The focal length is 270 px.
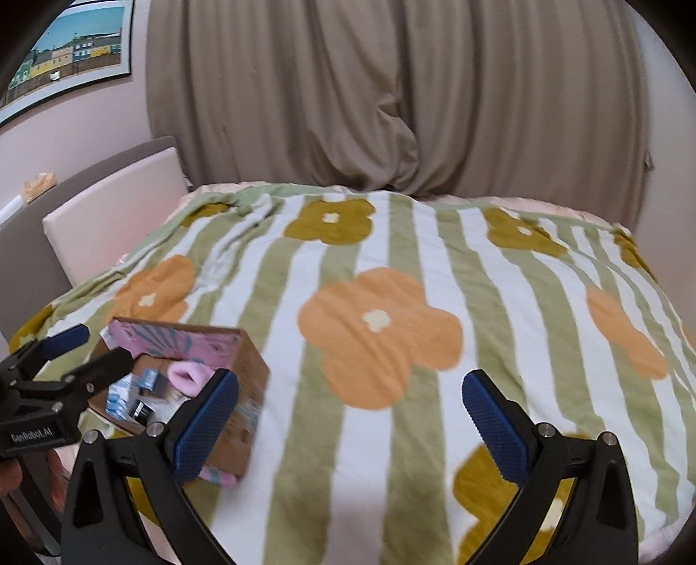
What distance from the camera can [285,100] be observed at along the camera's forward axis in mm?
788

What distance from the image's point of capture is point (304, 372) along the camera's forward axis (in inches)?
14.87

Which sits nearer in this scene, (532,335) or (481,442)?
(481,442)

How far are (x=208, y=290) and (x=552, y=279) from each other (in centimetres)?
73.0

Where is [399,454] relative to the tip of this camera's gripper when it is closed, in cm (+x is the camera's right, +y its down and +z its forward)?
(6.2, 15.5, 15.2)

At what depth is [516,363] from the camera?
1.123 feet

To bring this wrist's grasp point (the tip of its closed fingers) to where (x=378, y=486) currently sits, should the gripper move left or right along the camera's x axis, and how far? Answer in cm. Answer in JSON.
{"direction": "right", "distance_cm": 3.5}

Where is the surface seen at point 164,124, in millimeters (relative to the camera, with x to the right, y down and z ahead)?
(-863, -817, 829)

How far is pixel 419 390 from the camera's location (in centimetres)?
34.6

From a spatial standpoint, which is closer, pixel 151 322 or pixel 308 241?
pixel 151 322

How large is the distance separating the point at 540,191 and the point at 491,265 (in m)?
0.646

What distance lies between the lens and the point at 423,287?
0.490m

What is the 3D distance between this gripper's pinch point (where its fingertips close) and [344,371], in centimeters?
25.6

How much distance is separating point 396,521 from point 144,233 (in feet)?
3.609

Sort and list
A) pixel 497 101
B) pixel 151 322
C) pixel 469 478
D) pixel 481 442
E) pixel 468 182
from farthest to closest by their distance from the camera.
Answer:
pixel 468 182, pixel 497 101, pixel 151 322, pixel 481 442, pixel 469 478

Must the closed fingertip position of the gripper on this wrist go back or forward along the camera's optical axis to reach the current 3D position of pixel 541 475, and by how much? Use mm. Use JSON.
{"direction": "back", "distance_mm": 86}

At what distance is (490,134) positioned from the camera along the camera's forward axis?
2.407 ft

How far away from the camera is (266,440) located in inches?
11.99

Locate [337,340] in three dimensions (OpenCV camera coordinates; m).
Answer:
(-0.016, 0.067, 0.410)

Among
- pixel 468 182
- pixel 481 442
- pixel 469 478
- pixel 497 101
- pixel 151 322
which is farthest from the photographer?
pixel 468 182

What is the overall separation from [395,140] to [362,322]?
65.3cm

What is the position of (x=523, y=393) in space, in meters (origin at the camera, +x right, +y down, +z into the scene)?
(0.258, 0.141, 0.312)

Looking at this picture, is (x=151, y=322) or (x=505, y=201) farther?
(x=505, y=201)

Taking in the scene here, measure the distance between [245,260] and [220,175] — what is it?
0.732m

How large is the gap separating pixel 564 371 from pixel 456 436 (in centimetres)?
22.2

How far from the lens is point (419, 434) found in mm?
298

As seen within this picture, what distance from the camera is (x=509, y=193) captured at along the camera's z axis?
2.842 ft
